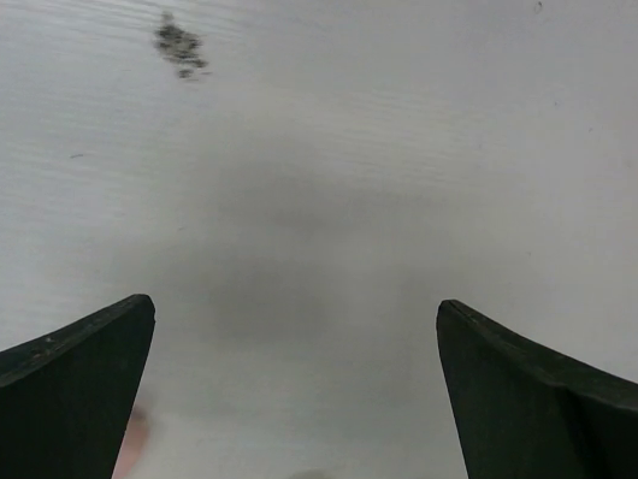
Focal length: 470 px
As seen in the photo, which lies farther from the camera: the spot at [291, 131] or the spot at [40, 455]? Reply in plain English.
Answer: That's the spot at [291, 131].
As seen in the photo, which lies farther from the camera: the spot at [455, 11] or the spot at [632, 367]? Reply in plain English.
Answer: That's the spot at [632, 367].
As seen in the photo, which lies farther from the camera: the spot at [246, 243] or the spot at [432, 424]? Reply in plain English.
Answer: That's the spot at [432, 424].
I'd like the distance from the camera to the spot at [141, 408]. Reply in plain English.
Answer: 203 mm or so.
